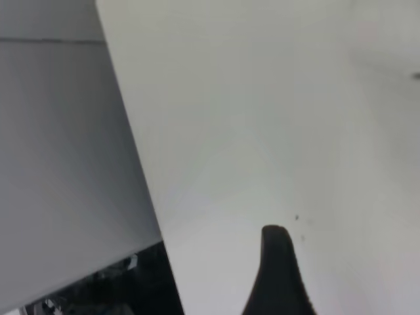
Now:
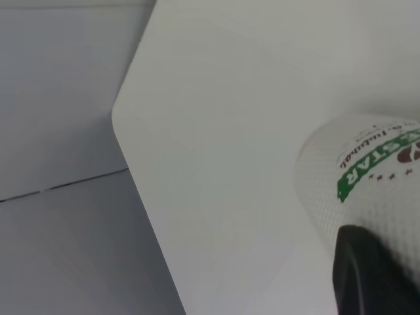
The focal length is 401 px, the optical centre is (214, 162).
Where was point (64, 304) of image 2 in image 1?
[11, 153]
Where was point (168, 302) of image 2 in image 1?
[110, 171]
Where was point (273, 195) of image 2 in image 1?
[270, 53]
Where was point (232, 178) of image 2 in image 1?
[230, 39]
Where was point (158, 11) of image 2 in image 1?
out of view
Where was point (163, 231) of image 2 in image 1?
[131, 95]
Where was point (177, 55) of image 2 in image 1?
out of view
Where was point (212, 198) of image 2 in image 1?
[202, 59]
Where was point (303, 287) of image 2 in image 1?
[278, 128]
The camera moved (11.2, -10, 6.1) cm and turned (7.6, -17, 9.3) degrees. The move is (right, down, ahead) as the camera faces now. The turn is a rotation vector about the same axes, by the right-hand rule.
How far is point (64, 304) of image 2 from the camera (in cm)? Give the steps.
Same point in image 1: (11, 153)
Lens distortion: small
Without the rotation = (11, 153) rotated by (-7.6, 17, -9.3) degrees = (148, 226)
Parallax in x = 148 − 64 = 84 px
Pixels from centre = 148 − 214 = -66 px
Depth = (focal length × move right − pixels from centre × move ahead) / parallax = (401 × 11.2 − (-66) × 6.1) / 84 = (4491.2 − (-402.6)) / 84 = 4893.8 / 84 = 58.3 cm
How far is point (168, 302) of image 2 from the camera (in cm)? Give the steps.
Same point in image 1: (110, 171)
Lens distortion: small
Without the rotation = (110, 171) rotated by (-7.6, 17, -9.3) degrees = (237, 231)
Parallax in y = 231 − 302 = -71 px
Pixels from centre = 231 − 162 = 69 px
Depth = (focal length × move down − pixels from centre × move ahead) / parallax = (401 × (-10) − 69 × 6.1) / (-71) = (-4010 − 420.9) / (-71) = -4430.9 / (-71) = 62.4 cm
